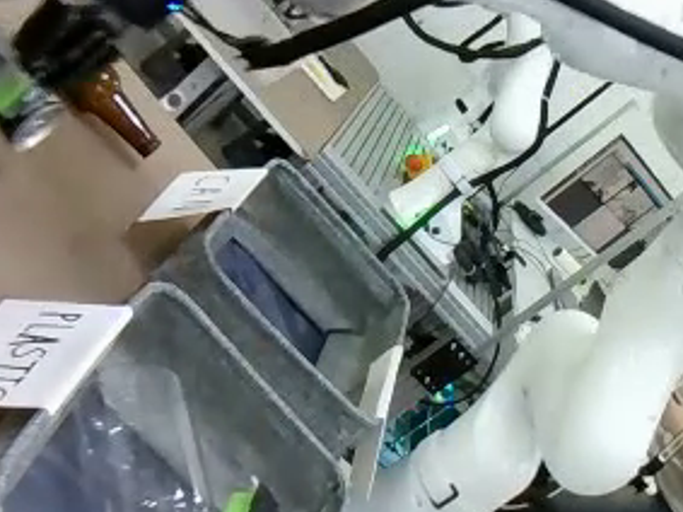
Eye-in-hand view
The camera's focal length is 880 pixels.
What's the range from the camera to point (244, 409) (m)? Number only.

0.659

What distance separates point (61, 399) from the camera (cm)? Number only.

46.6

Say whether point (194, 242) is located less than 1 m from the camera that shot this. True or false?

true

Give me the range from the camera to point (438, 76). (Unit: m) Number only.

3.110

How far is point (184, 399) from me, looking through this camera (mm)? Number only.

659

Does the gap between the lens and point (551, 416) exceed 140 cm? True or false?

false

